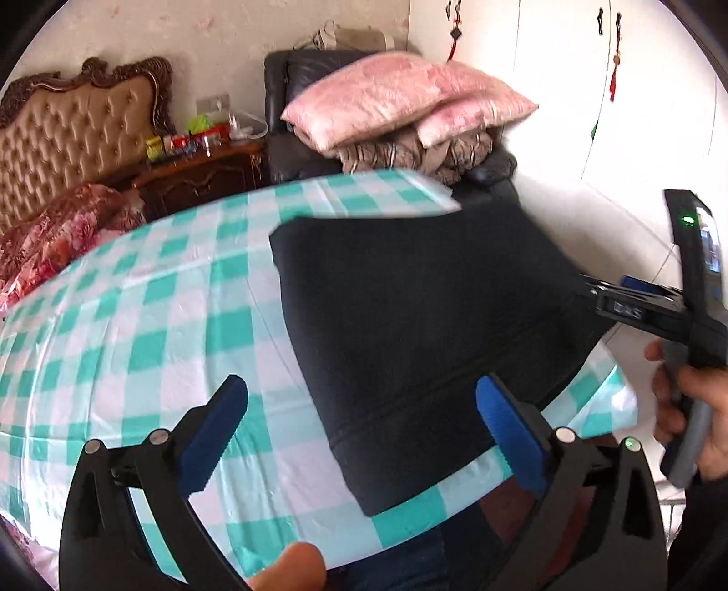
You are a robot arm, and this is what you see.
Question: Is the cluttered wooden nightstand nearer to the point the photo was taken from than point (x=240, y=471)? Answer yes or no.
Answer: no

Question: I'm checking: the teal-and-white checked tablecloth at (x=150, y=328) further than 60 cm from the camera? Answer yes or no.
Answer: no

